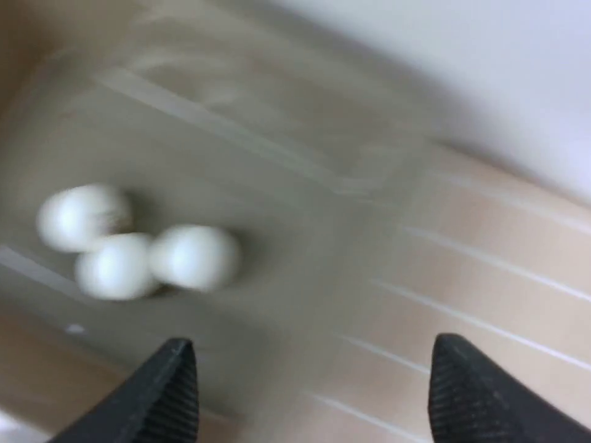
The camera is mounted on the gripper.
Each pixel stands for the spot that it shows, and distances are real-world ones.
Distance (the spot at (6, 371), the spot at (298, 240)): 17.8 cm
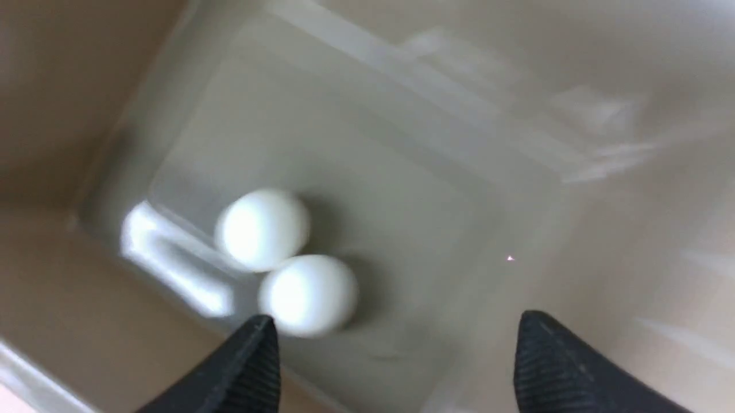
Distance (the spot at (669, 100), the spot at (440, 191)): 11.7 cm
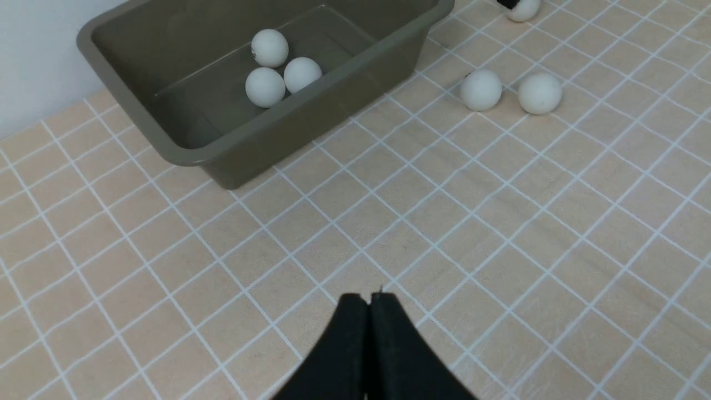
Distance (the spot at (560, 171), the spot at (110, 171)): 43.0 cm
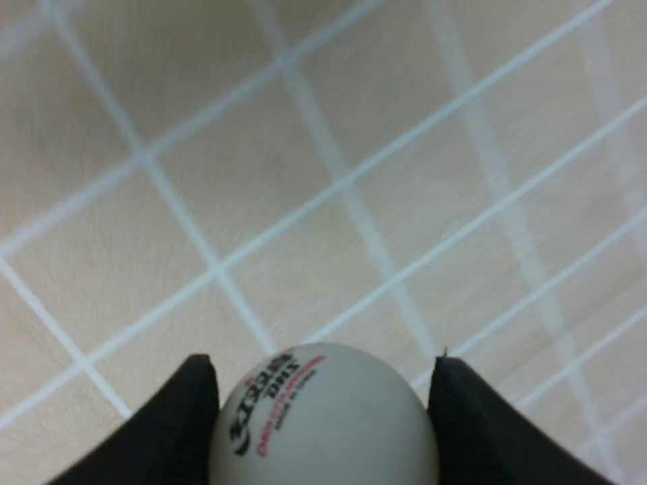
Distance (the spot at (152, 434), the spot at (514, 446)): 5.0 cm
